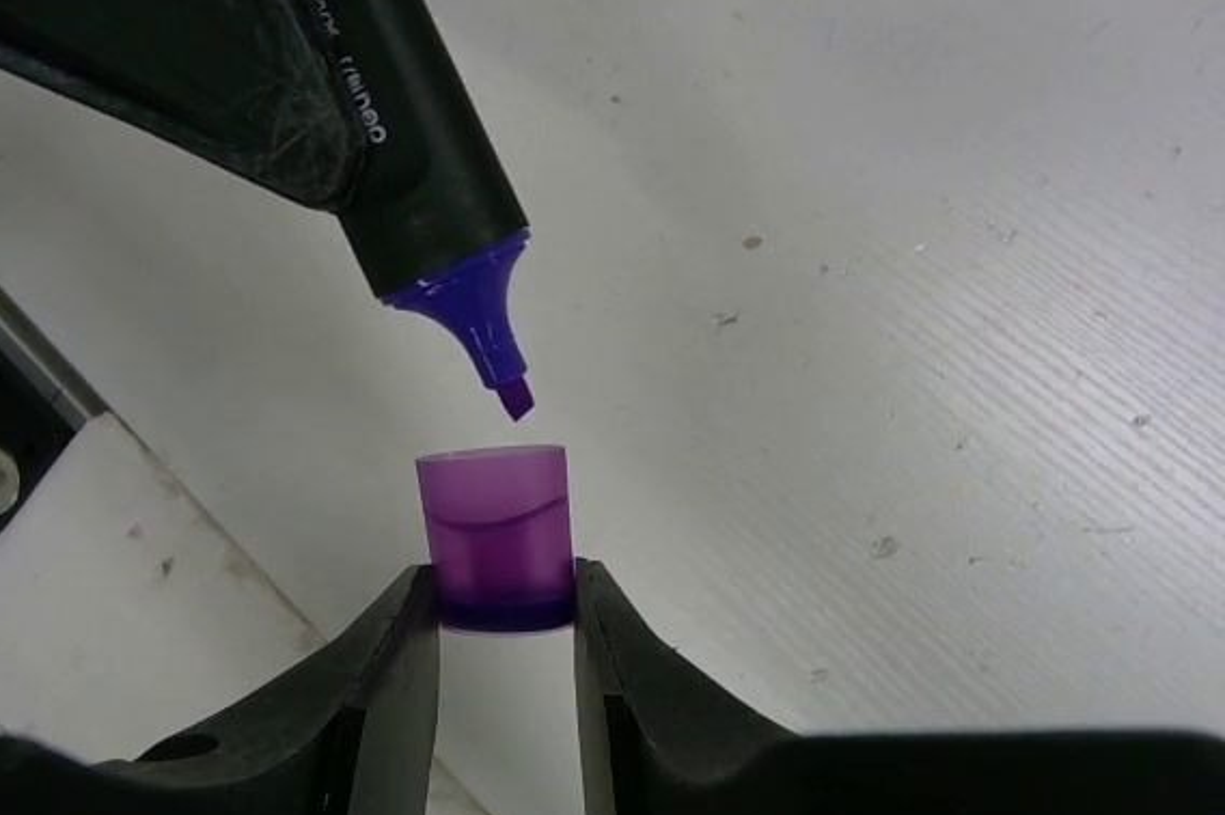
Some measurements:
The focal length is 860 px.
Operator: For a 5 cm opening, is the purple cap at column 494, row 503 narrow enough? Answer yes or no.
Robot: Yes.
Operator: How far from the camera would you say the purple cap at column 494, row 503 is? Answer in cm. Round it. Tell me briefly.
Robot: In camera coordinates, the purple cap at column 494, row 503 has a depth of 14 cm.
